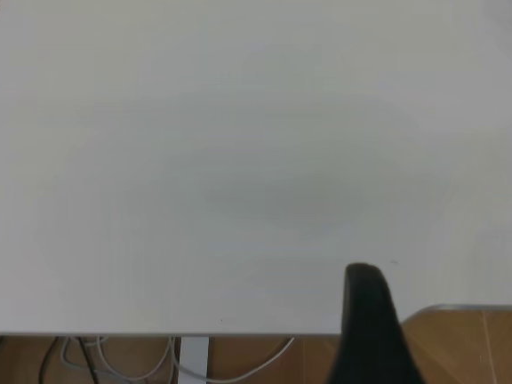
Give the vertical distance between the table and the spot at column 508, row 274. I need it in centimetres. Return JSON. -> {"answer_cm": 0.0}
